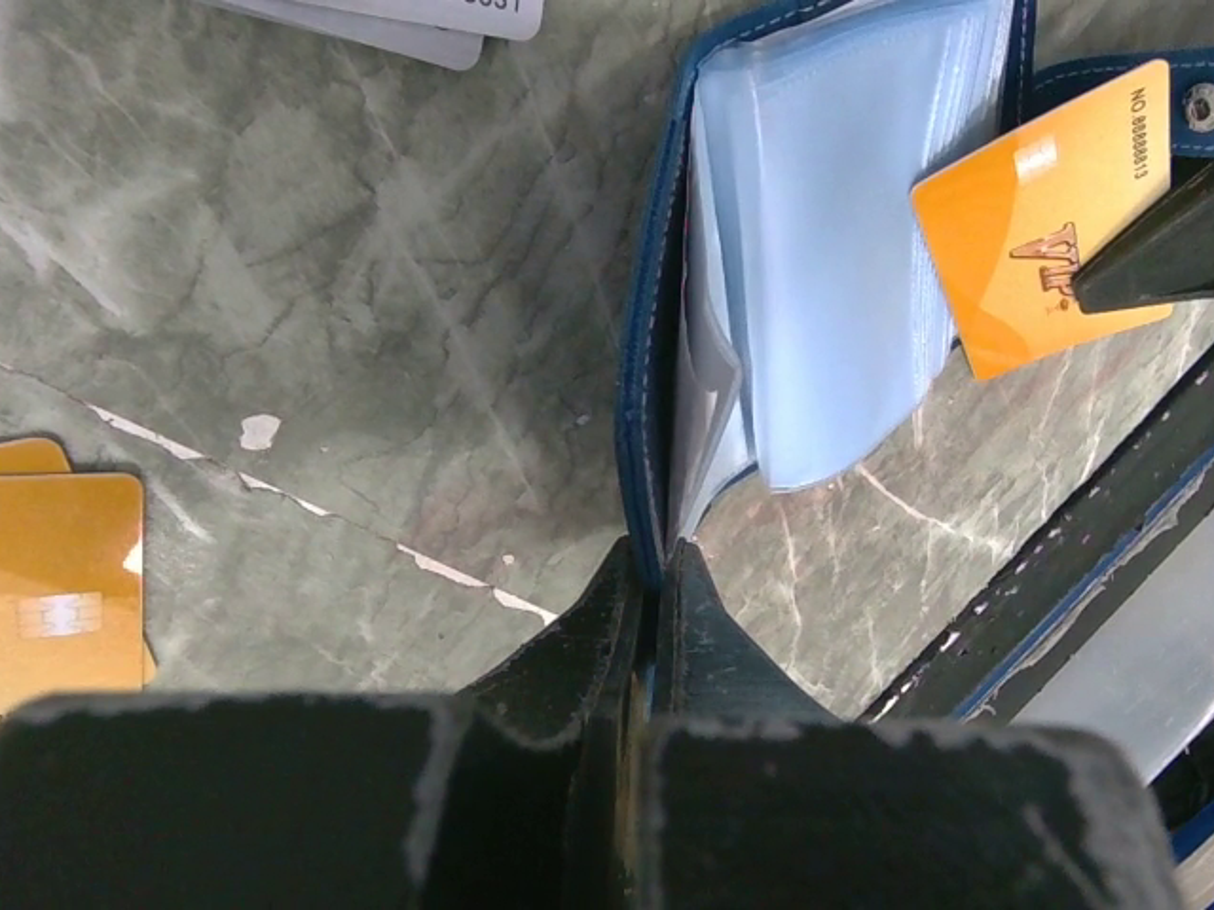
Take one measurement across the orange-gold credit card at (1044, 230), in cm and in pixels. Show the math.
Real size: about 5.5 cm
Edges: (937, 269), (1167, 186)
Size in pixels = sqrt((1167 - 937)^2 + (269 - 186)^2) = 245 px
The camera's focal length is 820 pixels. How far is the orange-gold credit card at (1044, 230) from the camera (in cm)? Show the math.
Distance from the camera = focal length * real size / size in pixels = 820 * 5.5 / 245 = 18.4 cm
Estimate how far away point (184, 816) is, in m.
0.031
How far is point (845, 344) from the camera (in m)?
0.180
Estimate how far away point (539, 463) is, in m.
0.172
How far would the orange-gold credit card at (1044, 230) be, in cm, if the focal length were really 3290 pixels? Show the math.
Distance from the camera = focal length * real size / size in pixels = 3290 * 5.5 / 245 = 73.9 cm
